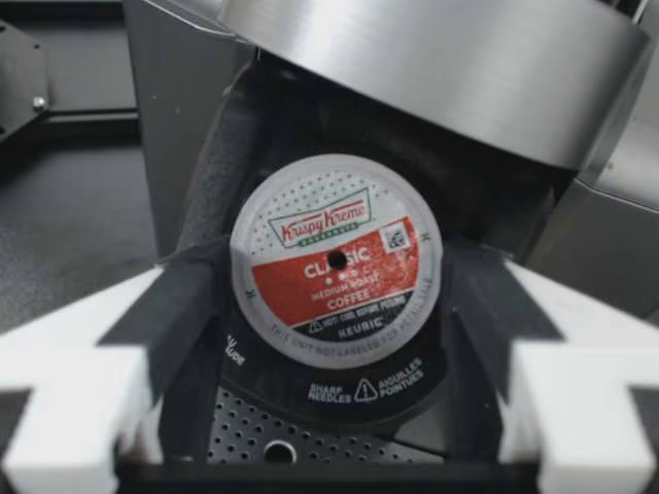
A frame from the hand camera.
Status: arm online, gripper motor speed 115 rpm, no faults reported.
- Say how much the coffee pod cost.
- I can't tell what the coffee pod cost from this photo.
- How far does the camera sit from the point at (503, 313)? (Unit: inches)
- ~3.1 in
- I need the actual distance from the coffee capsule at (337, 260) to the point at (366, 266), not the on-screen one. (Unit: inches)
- ~0.2 in
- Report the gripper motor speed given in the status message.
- The gripper motor speed is 115 rpm.
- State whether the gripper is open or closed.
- It is open.
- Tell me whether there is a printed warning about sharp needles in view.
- Yes, a warning about sharp needles is printed on the black part of the machine.
